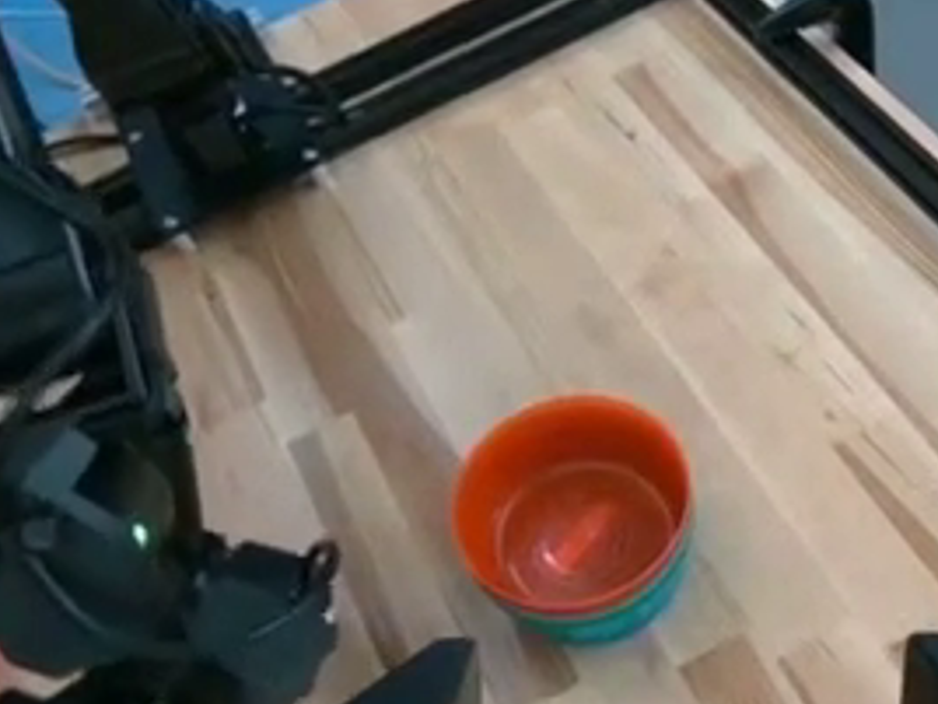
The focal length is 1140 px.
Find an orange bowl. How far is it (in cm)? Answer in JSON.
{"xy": [572, 488], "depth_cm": 62.8}
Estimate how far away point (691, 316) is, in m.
0.69
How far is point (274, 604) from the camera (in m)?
0.45
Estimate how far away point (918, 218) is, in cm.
70.2
